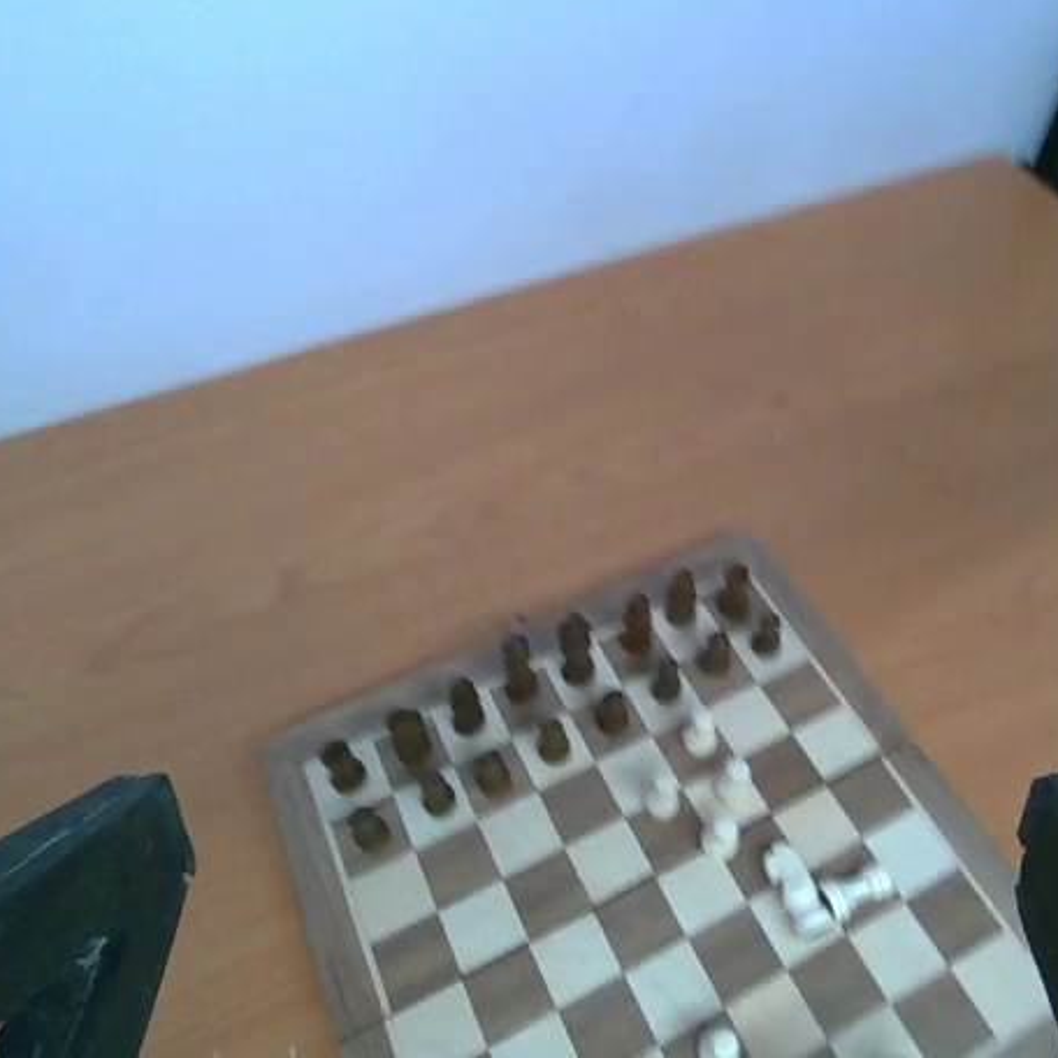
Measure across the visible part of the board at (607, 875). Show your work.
Real size ≈ 29.0 cm
Opposite edges: (316, 957), (942, 782)
Size in the image = sqrt((942 - 316)^2 + (957 - 782)^2) = 650 px
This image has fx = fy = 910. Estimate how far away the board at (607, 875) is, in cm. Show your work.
Distance from the camera = focal length * real size / size in the image = 910 * 29.0 / 650 = 40.6 cm
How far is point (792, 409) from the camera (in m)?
0.609
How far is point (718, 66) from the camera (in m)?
0.624
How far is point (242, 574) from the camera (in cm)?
53.2
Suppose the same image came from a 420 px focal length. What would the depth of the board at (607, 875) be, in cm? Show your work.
Distance from the camera = focal length * real size / size in the image = 420 * 29.0 / 650 = 18.7 cm
